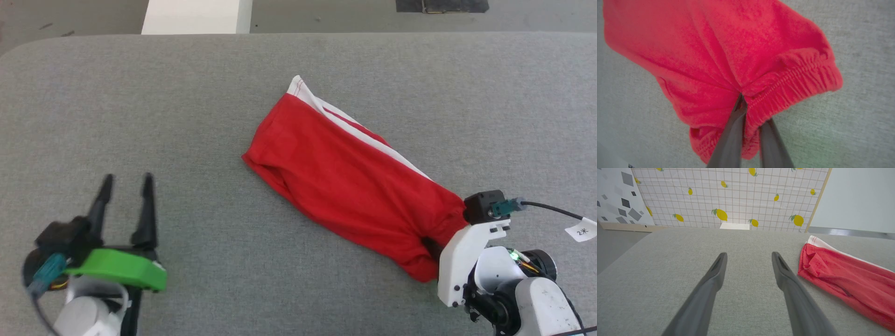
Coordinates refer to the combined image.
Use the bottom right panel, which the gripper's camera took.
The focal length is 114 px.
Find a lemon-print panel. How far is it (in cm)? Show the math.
Pixel: (736, 195)
Edges: (643, 200), (818, 200)
Size in pixels = 818 − 643 = 175 px
Actual size ≈ 124.0 cm
Depth = focal length × actual size ÷ size in pixels = 114 × 124.0 ÷ 175 = 80.8 cm
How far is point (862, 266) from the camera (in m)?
0.229
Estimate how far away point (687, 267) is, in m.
0.235
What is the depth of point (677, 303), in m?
0.177
